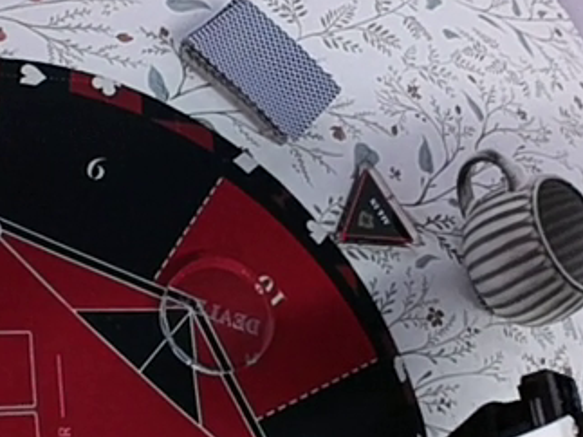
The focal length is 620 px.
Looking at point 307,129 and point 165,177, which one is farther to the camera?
point 307,129

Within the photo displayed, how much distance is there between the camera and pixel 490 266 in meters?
0.381

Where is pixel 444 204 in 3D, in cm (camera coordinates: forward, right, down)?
(43.5, 11.0, -1.1)

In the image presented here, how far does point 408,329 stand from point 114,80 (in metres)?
0.232

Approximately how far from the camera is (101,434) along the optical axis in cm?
25.9

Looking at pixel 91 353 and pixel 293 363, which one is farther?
pixel 293 363

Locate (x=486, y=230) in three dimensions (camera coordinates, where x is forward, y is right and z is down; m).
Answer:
(0.382, 0.125, 0.006)

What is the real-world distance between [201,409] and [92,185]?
127 mm

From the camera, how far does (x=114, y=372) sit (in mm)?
275

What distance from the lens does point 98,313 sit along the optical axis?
0.283 metres

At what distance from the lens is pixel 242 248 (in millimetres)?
336

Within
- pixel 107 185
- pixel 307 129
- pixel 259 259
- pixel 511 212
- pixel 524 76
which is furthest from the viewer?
pixel 524 76

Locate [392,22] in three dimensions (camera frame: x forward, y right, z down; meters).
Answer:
(0.493, 0.083, -0.164)

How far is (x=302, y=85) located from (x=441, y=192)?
0.436 ft

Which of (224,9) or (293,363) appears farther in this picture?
(224,9)

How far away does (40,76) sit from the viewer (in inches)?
12.43

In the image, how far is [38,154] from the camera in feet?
0.980

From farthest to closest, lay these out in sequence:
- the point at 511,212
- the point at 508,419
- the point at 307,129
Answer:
the point at 307,129
the point at 511,212
the point at 508,419

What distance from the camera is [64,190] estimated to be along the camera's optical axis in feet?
0.980

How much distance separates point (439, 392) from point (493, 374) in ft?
0.178

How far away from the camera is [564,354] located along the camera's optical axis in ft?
1.451

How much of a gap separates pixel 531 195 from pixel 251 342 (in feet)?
0.642

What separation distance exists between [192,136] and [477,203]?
0.196 metres
